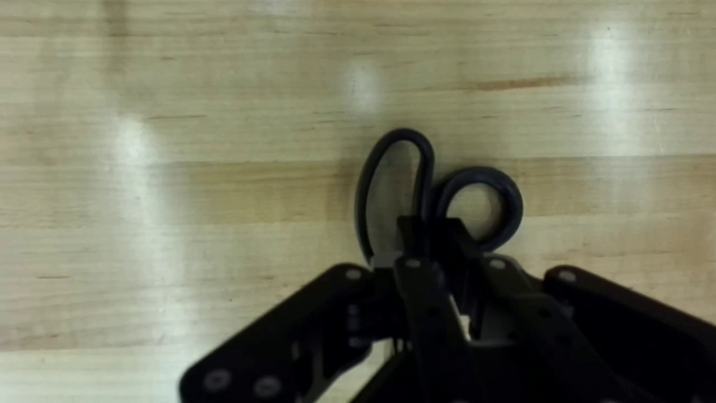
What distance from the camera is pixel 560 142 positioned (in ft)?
0.59

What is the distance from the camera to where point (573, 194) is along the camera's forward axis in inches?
7.21

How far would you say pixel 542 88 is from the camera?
17.8 cm

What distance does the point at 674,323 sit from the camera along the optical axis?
0.10 meters

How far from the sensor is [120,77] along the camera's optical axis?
6.67 inches

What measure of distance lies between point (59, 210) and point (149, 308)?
0.182ft

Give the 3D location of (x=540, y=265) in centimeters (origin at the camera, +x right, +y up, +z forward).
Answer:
(8.2, -2.9, 18.5)

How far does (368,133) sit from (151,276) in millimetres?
112

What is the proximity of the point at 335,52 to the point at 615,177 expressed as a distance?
0.14 meters

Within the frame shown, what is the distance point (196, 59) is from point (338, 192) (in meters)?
0.08

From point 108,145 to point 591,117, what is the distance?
0.21 meters

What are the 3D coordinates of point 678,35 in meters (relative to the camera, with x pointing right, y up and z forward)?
(0.140, 0.073, 0.180)

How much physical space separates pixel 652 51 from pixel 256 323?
7.79 inches

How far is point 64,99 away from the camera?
169mm

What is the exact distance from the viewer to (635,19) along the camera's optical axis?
0.18 m

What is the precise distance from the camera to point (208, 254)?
0.18 meters

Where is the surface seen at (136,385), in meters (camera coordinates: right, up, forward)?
(-0.098, -0.081, 0.181)

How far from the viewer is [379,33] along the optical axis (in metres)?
0.17
